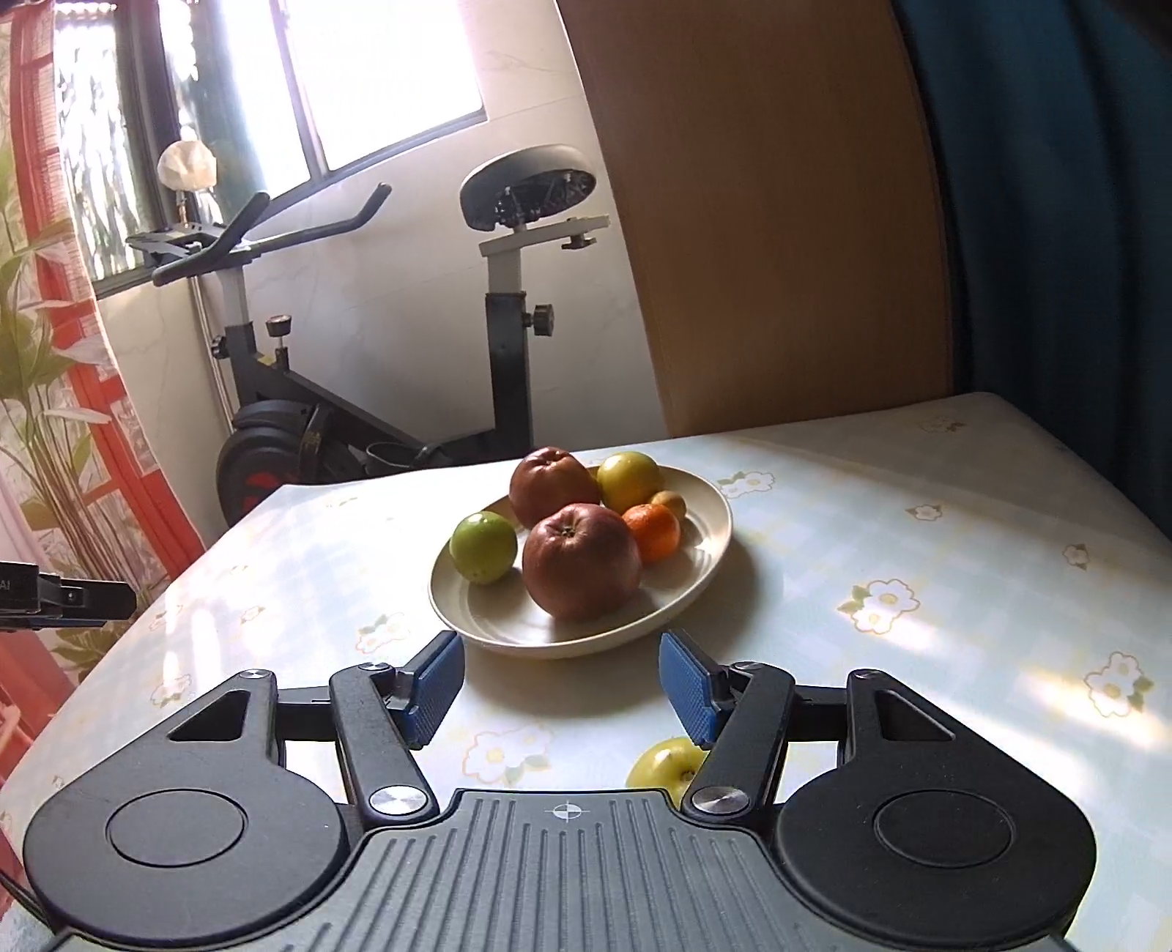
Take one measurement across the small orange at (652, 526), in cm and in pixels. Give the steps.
True span ≈ 3.6 cm
Edge pixels: (642, 504), (667, 558)
Span in the image = √((667 - 642)² + (558 - 504)²) = 60 px
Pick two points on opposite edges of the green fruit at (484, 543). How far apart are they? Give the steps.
True span ≈ 4.8 cm
Edge pixels: (471, 582), (495, 512)
Span in the image = √((495 - 471)² + (582 - 512)²) = 74 px
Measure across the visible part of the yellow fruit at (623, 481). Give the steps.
True span ≈ 4.3 cm
Edge pixels: (601, 491), (659, 466)
Span in the image = √((659 - 601)² + (491 - 466)²) = 63 px
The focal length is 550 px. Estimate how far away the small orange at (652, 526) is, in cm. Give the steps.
Distance from the camera = focal length × true span / span in the image = 550 × 3.6 / 60 = 33.0 cm
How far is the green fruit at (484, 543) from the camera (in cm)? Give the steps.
Distance from the camera = focal length × true span / span in the image = 550 × 4.8 / 74 = 35.7 cm
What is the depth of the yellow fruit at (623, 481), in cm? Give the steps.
Distance from the camera = focal length × true span / span in the image = 550 × 4.3 / 63 = 37.5 cm
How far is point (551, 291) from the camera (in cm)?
106.2
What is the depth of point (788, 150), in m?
0.372
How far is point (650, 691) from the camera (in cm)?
25.5
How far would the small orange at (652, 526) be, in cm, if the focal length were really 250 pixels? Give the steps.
Distance from the camera = focal length × true span / span in the image = 250 × 3.6 / 60 = 15.0 cm
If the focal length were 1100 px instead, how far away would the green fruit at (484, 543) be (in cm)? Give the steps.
Distance from the camera = focal length × true span / span in the image = 1100 × 4.8 / 74 = 71.4 cm
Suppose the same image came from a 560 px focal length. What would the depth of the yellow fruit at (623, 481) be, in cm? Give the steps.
Distance from the camera = focal length × true span / span in the image = 560 × 4.3 / 63 = 38.2 cm
